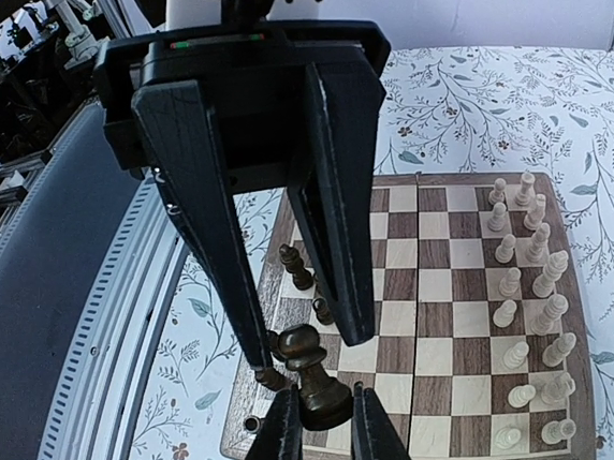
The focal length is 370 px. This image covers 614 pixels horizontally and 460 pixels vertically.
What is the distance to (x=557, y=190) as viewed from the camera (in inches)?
13.08

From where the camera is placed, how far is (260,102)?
10.6cm

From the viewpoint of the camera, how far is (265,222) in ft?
1.343

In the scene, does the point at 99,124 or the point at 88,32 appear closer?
the point at 99,124

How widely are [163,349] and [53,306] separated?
0.715ft

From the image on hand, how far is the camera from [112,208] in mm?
504

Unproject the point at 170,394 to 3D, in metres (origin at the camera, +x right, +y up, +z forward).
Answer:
(-0.133, -0.159, 0.314)

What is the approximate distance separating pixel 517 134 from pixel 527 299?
0.238 meters

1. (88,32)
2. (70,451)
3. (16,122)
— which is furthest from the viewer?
(16,122)

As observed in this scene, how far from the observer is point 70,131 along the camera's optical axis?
0.751 meters

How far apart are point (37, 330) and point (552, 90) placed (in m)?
0.808

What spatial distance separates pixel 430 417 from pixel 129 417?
11.13 inches

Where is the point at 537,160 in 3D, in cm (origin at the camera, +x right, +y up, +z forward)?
(26.8, 8.0, 36.3)

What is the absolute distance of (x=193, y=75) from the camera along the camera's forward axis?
8.9 centimetres

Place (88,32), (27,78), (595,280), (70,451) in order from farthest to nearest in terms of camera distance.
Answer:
(27,78) > (88,32) > (70,451) > (595,280)

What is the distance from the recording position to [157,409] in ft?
1.005

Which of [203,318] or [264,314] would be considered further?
[203,318]

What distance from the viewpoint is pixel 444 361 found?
0.248 metres

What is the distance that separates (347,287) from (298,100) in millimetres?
59

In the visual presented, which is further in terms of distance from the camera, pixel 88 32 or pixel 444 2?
pixel 88 32

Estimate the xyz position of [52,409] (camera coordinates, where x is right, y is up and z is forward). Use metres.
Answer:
(-0.301, -0.213, 0.325)

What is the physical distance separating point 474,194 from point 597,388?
0.706 feet

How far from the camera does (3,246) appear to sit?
21.52 inches
